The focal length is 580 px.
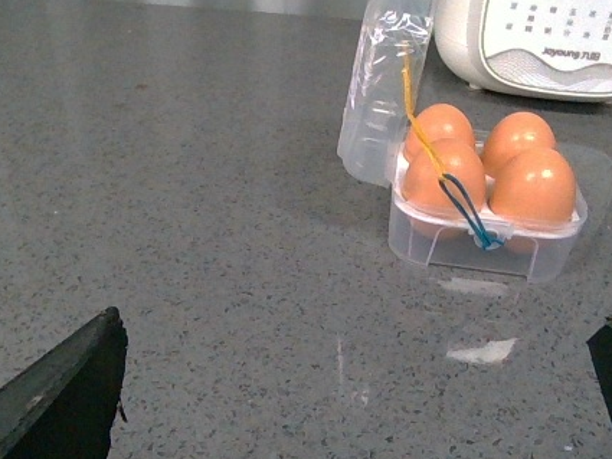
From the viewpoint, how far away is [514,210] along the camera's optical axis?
0.948 feet

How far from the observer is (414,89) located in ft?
0.848

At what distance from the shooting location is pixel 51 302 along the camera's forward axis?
0.273 meters

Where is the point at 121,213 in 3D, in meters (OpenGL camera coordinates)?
(-0.108, 0.009, -0.338)

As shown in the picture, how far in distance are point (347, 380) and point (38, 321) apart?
0.142 meters

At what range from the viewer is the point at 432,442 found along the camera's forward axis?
8.65 inches

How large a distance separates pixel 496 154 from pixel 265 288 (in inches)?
5.94

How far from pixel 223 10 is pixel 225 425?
63.4 cm

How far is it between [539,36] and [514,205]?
0.240 meters

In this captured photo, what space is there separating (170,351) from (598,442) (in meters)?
0.177

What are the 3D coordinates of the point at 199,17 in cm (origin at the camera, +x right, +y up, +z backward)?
(-13.3, 26.4, -70.8)

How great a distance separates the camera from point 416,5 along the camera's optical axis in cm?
23.8

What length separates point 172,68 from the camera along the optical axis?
21.59 inches

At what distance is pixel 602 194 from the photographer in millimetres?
388

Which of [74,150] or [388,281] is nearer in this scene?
[388,281]

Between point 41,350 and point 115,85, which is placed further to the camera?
point 115,85

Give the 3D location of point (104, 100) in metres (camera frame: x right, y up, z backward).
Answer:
(-0.168, 0.108, -0.476)

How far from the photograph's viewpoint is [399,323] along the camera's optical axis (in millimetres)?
273

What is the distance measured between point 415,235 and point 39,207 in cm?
21.8

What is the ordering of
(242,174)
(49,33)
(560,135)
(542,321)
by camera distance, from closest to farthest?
(542,321) < (242,174) < (560,135) < (49,33)

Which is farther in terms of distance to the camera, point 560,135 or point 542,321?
point 560,135

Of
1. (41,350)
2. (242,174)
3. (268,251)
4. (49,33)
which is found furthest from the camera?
(49,33)

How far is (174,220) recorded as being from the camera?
0.333m
